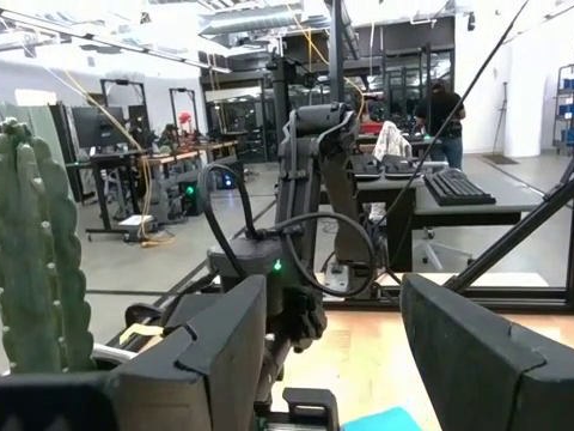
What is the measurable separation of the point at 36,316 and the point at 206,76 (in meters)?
5.926

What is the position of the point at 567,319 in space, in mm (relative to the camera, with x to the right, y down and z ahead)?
(464, 171, 623)

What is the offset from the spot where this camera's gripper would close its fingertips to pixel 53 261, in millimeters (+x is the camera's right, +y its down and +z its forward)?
(-192, 15, 190)

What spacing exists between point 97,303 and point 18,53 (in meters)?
4.097

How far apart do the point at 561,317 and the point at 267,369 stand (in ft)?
1.867

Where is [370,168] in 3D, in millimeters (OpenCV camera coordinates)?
(281, -159, 1301)

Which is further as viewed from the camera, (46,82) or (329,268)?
(46,82)

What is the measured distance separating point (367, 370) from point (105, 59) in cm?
596.9

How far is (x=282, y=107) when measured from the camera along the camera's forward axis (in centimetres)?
124.1

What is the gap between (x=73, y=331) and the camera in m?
0.324

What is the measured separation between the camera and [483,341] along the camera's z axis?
0.066 m

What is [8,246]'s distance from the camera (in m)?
0.284

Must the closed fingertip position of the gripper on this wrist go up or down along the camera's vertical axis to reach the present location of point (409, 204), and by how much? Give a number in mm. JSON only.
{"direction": "up", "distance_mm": 53}

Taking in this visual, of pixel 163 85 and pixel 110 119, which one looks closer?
pixel 110 119

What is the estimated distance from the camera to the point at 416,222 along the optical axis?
115.6 cm

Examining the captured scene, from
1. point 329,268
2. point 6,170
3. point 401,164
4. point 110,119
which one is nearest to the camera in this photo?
point 6,170

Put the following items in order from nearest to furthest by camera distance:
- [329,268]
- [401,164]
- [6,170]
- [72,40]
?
1. [6,170]
2. [329,268]
3. [401,164]
4. [72,40]

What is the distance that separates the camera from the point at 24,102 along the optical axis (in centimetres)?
514.0

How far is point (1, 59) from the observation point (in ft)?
16.499

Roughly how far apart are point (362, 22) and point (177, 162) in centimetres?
310.7

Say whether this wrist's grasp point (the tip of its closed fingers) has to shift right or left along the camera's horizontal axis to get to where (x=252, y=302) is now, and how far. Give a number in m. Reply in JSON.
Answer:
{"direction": "left", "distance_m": 0.020}

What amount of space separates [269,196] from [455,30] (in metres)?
3.417

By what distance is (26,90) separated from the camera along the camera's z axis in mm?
5149

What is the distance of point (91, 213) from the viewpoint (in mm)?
5373

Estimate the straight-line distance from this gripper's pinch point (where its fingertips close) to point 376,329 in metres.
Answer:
0.583

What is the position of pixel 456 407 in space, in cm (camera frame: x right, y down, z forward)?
(3.4, 3.8, 7.6)

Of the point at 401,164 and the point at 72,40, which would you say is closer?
the point at 401,164
